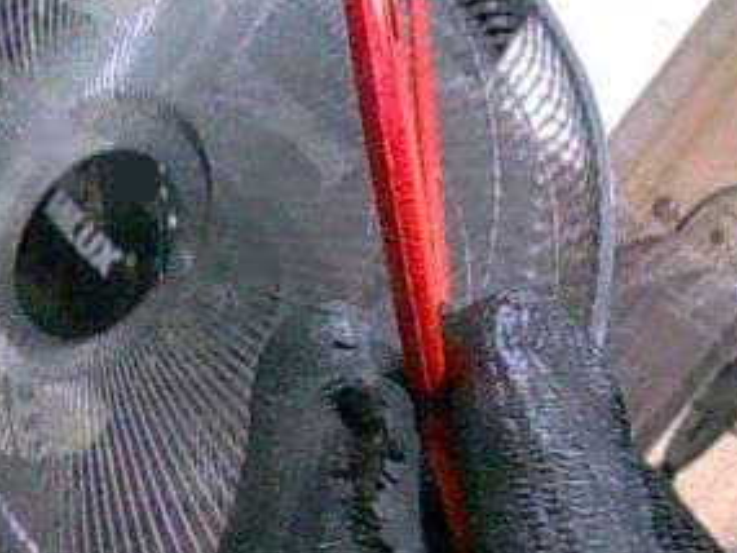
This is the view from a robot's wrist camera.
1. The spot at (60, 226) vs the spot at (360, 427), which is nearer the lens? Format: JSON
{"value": "spot at (360, 427)"}
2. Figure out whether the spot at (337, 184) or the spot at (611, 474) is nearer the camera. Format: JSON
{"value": "spot at (611, 474)"}
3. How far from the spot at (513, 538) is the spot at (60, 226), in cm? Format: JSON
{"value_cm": 43}
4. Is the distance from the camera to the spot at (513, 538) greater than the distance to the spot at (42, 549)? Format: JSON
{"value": false}
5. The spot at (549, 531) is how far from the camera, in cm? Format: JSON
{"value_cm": 6}
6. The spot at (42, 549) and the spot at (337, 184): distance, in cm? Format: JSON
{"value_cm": 21}
